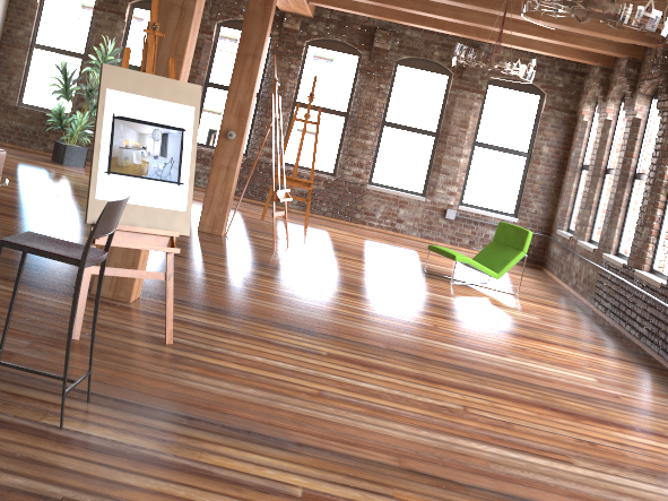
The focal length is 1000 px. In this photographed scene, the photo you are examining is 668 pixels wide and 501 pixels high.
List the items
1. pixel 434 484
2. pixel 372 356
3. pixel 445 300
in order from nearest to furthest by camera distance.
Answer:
pixel 434 484 < pixel 372 356 < pixel 445 300

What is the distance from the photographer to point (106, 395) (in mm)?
4891

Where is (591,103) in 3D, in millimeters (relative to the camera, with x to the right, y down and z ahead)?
(3918, -2236, 15229)

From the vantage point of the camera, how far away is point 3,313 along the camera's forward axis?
19.4 feet

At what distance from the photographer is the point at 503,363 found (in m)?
7.90

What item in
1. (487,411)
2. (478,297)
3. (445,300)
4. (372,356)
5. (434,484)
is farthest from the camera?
(478,297)

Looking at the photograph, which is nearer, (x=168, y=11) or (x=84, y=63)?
(x=168, y=11)

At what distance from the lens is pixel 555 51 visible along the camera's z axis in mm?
13801

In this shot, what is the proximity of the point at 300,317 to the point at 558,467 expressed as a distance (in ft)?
9.24

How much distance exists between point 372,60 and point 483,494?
38.3 ft

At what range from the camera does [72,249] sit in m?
4.47

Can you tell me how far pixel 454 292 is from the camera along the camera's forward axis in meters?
11.2

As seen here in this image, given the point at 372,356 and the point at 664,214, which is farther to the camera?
the point at 664,214

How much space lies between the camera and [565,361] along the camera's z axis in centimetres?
860

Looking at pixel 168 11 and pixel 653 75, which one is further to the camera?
pixel 653 75

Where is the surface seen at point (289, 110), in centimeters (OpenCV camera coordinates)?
(-71, -225, 1597)

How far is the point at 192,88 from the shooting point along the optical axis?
6.20 m

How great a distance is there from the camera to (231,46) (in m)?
16.0

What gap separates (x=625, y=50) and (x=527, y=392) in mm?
6689

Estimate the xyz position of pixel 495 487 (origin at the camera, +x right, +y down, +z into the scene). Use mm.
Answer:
(759, 1109, 4922)

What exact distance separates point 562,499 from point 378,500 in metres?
1.09

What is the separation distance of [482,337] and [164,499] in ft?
17.3

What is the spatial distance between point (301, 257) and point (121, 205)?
6.72 m
